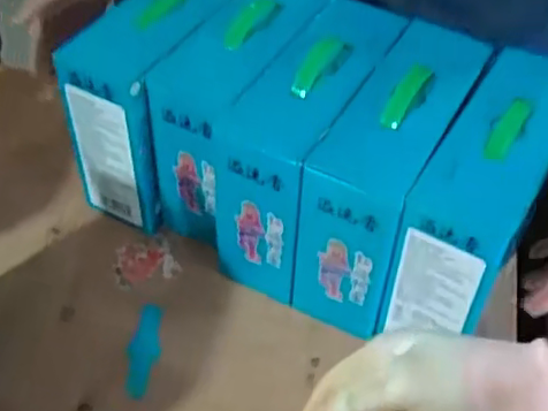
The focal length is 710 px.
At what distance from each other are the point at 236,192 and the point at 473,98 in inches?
9.72

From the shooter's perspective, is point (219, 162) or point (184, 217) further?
point (184, 217)

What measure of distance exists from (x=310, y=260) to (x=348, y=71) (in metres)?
0.20

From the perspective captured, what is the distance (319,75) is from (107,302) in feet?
1.11

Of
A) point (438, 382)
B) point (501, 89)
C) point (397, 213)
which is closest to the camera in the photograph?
point (438, 382)

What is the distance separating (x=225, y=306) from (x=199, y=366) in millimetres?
75

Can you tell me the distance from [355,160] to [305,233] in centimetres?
9.5

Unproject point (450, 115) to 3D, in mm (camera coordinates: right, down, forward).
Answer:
(169, -86, 674)

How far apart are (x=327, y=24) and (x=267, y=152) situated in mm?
196

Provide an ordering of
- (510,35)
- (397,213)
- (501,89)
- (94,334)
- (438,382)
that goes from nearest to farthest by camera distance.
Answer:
(438,382)
(397,213)
(501,89)
(94,334)
(510,35)

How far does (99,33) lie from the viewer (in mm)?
734

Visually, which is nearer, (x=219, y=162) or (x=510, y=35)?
(x=219, y=162)

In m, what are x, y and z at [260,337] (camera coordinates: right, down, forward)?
(-0.014, 0.143, 0.766)

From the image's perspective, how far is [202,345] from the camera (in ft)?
2.49

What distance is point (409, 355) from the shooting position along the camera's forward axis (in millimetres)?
357

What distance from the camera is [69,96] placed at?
74.3cm

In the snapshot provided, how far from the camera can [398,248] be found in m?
0.65

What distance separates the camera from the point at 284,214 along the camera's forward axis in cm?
68.5

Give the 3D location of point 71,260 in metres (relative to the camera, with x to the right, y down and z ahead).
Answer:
(-0.228, 0.063, 0.815)

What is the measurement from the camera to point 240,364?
0.74 metres

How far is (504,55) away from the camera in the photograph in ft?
2.39

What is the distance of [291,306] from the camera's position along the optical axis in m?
0.78

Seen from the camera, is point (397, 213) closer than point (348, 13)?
Yes
